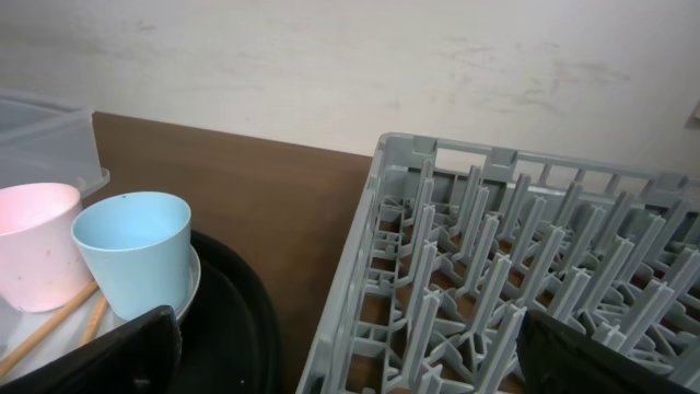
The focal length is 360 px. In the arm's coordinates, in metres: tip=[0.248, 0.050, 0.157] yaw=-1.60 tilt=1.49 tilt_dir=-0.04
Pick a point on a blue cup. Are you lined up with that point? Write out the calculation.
Blue cup: at (132, 229)
Going straight down, the gripper lands: below the picture
Error right in the picture ~ -0.177 m
Error up in the picture ~ 0.185 m
Picture right, in the arm's axes = (cos(yaw), sin(yaw)) = (cos(-1.60), sin(-1.60)) = (-0.029, -1.000)
Picture up, in the arm's axes = (-sin(yaw), cos(yaw)) = (1.000, -0.029)
Move = error right * picture right + error up * picture up = -0.177 * (-0.029, -1.000) + 0.185 * (1.000, -0.029) = (0.190, 0.172) m
New position = tip + move = (0.248, 0.050) + (0.190, 0.172) = (0.438, 0.222) m
Length of the move = sqrt(0.190**2 + 0.172**2) = 0.256 m
Lined up (within 0.02 m)? 0.256 >= 0.02, so no
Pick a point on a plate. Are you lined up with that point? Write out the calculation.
Plate: at (20, 323)
Going straight down, the gripper lands: below the picture
Error right in the picture ~ -0.245 m
Error up in the picture ~ 0.126 m
Picture right, in the arm's axes = (cos(yaw), sin(yaw)) = (cos(-1.60), sin(-1.60)) = (-0.029, -1.000)
Picture up, in the arm's axes = (-sin(yaw), cos(yaw)) = (1.000, -0.029)
Move = error right * picture right + error up * picture up = -0.245 * (-0.029, -1.000) + 0.126 * (1.000, -0.029) = (0.133, 0.241) m
New position = tip + move = (0.248, 0.050) + (0.133, 0.241) = (0.381, 0.291) m
Length of the move = sqrt(0.133**2 + 0.241**2) = 0.275 m
Lined up (within 0.02 m)? 0.275 >= 0.02, so no
